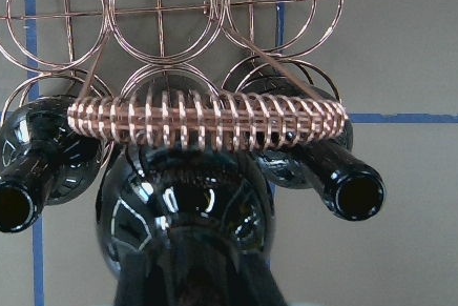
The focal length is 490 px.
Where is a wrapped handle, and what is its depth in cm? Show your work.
Position in the image: (205, 119)
Edge pixels: (68, 117), (344, 123)
Size in pixels = sqrt((344 - 68)**2 + (123 - 117)**2) = 276 px
Physical size ~ 9.3 cm
Depth = focal length * physical size / size in pixels = 490 * 9.3 / 276 = 16.5 cm
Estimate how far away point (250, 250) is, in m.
0.18
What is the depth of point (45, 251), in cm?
50.4
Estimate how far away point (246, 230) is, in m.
0.18
